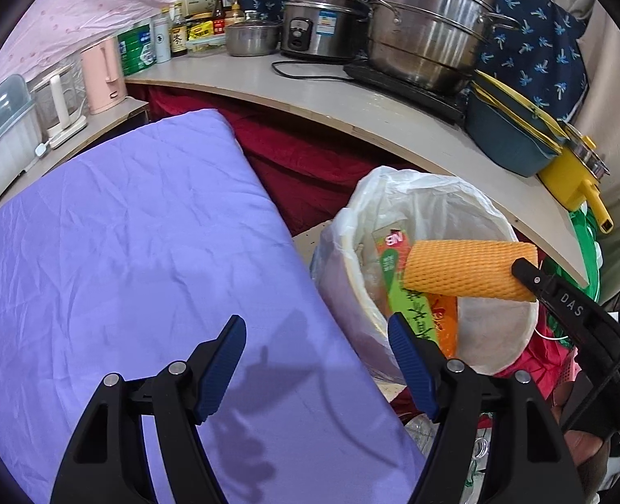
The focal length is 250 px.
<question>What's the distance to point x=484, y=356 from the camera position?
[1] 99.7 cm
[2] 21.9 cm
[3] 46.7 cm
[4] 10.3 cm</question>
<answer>2</answer>
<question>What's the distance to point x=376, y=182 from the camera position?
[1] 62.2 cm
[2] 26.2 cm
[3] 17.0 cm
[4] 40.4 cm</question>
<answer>2</answer>
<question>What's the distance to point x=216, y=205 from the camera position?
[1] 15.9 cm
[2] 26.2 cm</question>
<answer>2</answer>
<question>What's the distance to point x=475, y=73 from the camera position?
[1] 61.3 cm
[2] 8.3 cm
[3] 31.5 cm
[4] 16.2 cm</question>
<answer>3</answer>
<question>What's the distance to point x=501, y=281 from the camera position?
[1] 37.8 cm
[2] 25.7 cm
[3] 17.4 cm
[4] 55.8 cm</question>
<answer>3</answer>
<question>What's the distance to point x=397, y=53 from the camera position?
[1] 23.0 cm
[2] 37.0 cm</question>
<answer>2</answer>
